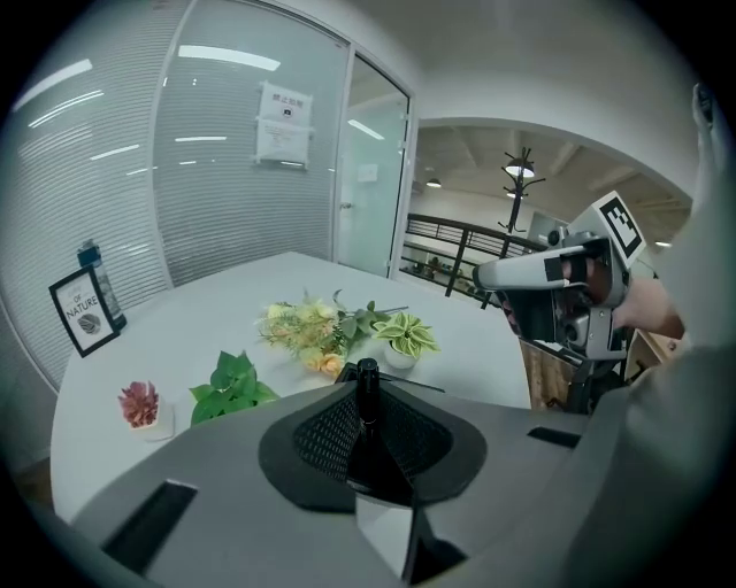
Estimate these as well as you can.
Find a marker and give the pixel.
(366, 395)

